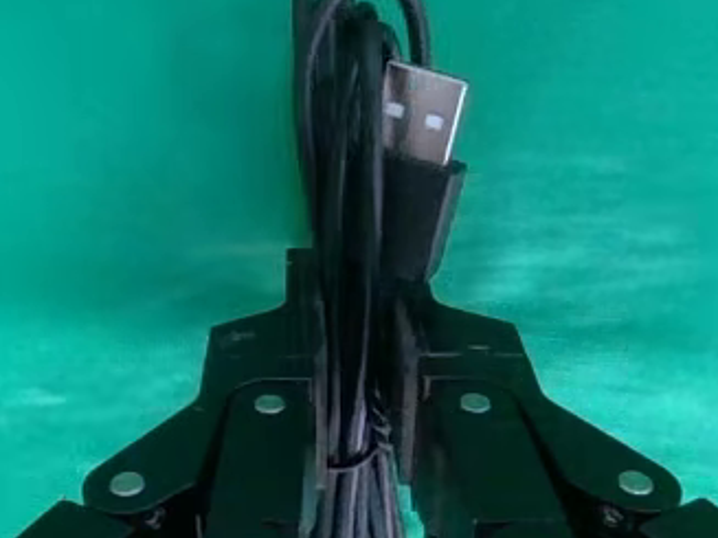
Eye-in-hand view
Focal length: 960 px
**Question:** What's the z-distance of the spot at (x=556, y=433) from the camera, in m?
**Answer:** Around 0.112 m.

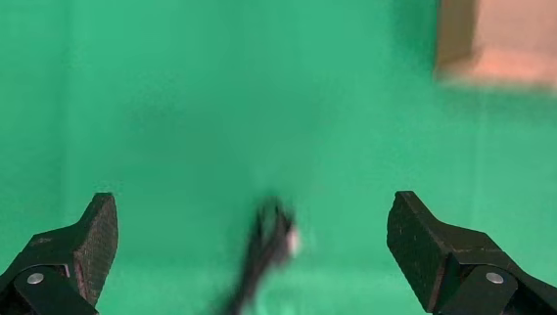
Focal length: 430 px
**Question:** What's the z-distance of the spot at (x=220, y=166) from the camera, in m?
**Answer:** Around 0.308 m.

